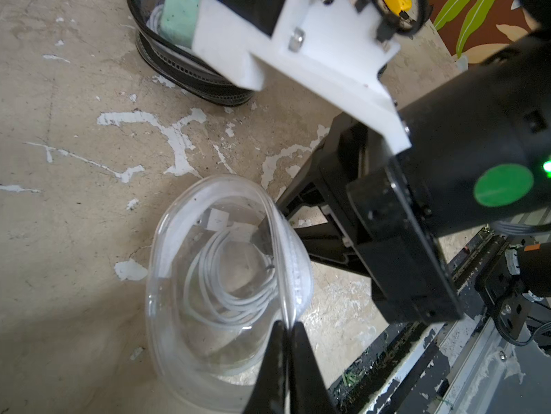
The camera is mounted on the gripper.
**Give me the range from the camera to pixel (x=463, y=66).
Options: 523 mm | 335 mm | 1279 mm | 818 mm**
523 mm

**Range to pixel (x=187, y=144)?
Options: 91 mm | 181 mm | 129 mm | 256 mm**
181 mm

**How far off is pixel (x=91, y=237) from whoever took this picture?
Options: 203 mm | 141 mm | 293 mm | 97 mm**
141 mm

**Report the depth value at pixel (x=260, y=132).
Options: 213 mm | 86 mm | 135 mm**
213 mm

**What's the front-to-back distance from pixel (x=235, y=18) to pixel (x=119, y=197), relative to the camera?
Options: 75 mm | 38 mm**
75 mm

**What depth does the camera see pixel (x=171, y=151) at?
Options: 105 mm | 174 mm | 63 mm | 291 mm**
174 mm

